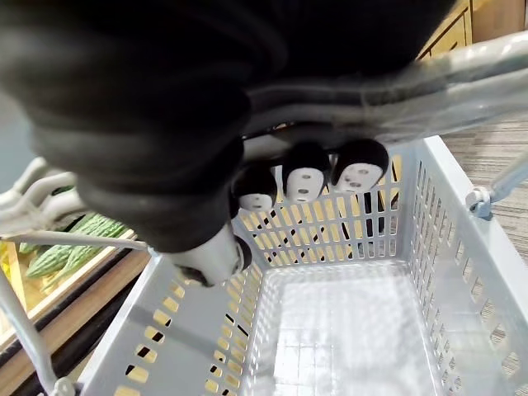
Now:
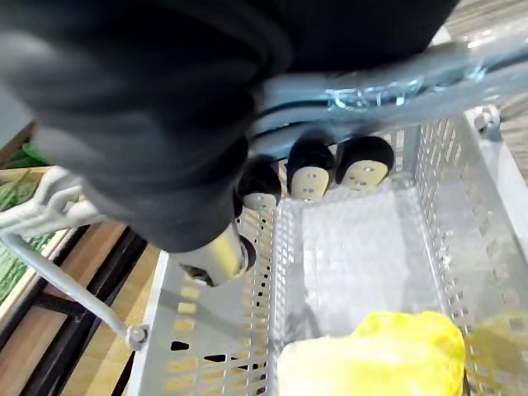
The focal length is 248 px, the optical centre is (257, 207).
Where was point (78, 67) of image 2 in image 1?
on the gripper
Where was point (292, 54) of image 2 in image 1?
on the gripper
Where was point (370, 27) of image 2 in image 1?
on the gripper
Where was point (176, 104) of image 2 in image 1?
on the gripper
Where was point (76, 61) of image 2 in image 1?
on the gripper
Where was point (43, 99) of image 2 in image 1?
on the gripper
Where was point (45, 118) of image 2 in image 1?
on the gripper
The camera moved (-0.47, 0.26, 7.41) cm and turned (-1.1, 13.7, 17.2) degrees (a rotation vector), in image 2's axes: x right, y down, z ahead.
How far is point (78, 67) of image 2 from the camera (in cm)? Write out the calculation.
In image 1: it moves with the camera, so can't triangulate
Depth by eye ≈ 4.0 cm
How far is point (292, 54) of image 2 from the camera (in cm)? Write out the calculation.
In image 1: it moves with the camera, so can't triangulate
Depth by eye ≈ 6.1 cm
